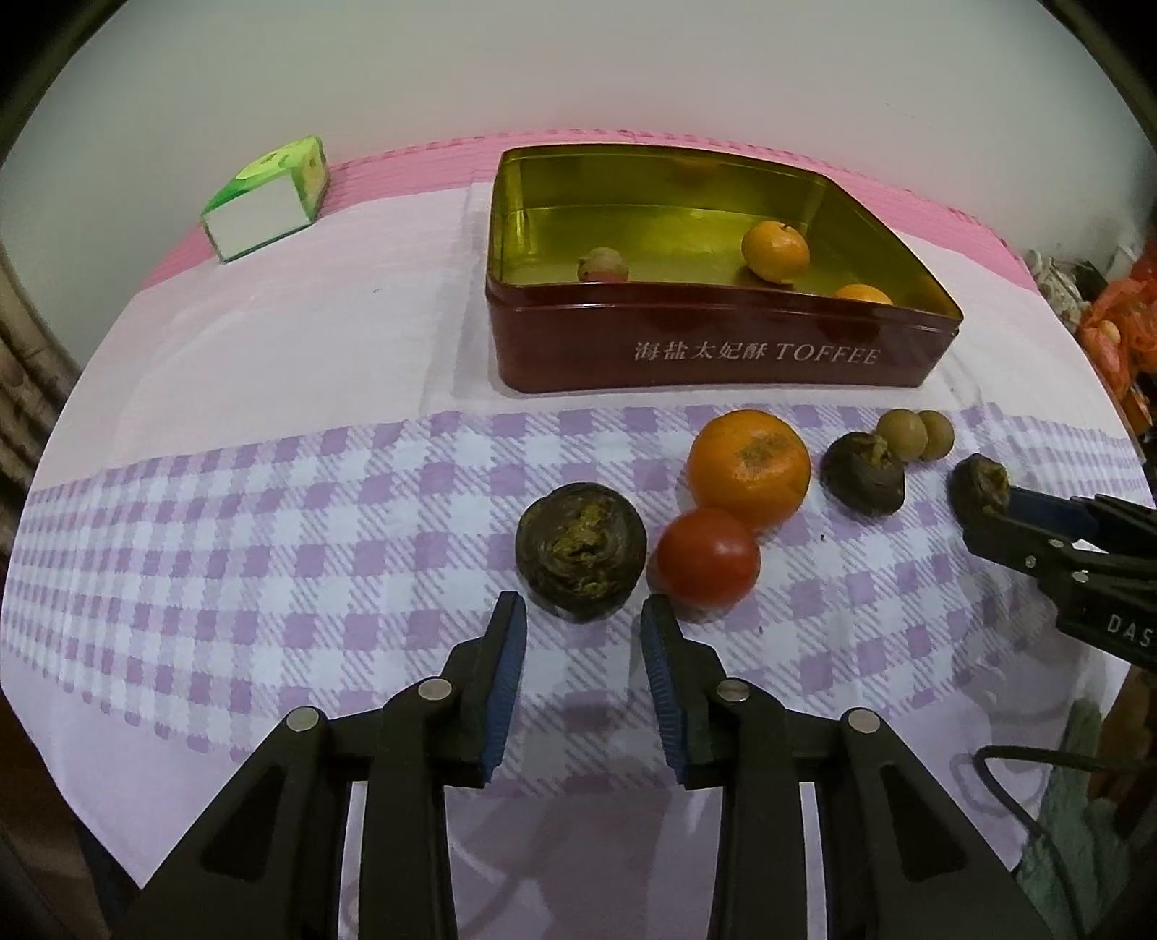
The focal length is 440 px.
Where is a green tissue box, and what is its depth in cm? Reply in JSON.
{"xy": [271, 200], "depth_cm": 23.5}
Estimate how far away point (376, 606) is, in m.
0.132
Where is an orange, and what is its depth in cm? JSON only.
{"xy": [749, 465], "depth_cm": 12.6}
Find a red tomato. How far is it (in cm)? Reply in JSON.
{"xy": [705, 556], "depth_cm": 11.7}
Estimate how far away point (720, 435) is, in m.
0.133
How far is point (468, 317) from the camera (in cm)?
20.1
